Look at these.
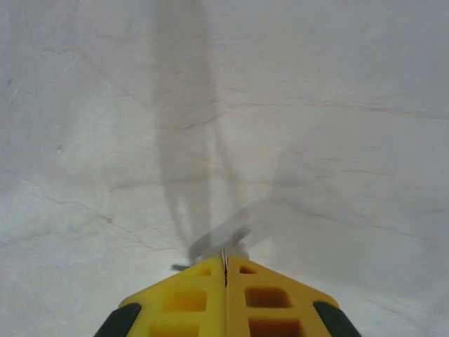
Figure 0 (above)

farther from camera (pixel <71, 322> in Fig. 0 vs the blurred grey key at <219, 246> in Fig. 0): pixel <71, 322> in Fig. 0
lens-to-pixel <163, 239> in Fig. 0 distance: 14.7 cm
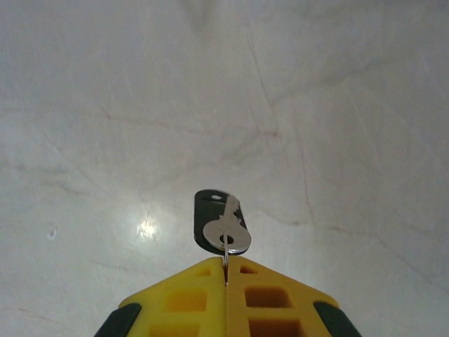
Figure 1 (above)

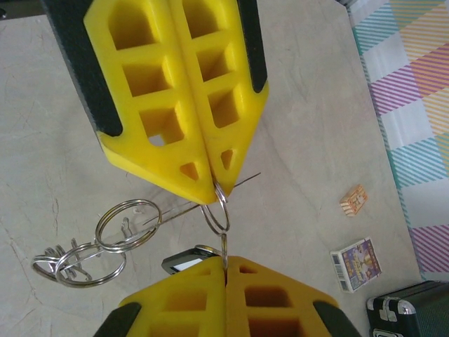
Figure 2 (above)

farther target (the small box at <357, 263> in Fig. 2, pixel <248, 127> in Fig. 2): the small box at <357, 263> in Fig. 2
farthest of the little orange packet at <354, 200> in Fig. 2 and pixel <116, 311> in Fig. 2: the little orange packet at <354, 200> in Fig. 2
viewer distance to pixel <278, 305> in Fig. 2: 7.2 cm
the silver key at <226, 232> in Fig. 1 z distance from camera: 10.6 cm
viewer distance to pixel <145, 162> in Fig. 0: 15.0 cm
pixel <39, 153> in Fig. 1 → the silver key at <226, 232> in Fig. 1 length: 13.7 cm
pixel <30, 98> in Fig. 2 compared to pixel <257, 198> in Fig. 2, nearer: pixel <30, 98> in Fig. 2
